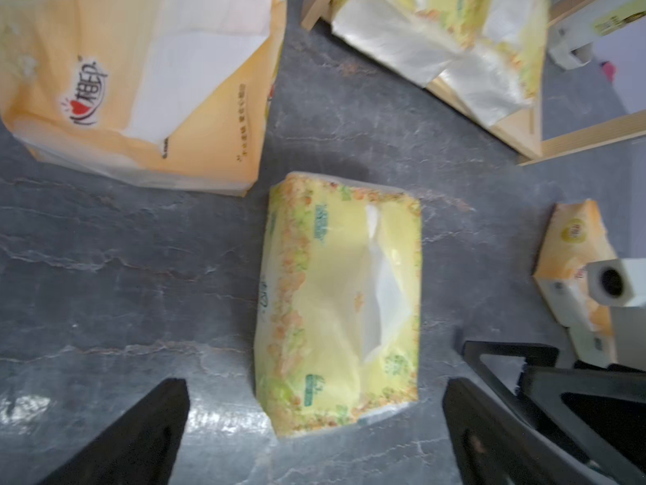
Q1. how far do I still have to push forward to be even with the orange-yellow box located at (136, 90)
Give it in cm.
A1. 7.0

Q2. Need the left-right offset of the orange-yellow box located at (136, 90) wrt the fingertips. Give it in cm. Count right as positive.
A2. -7.5

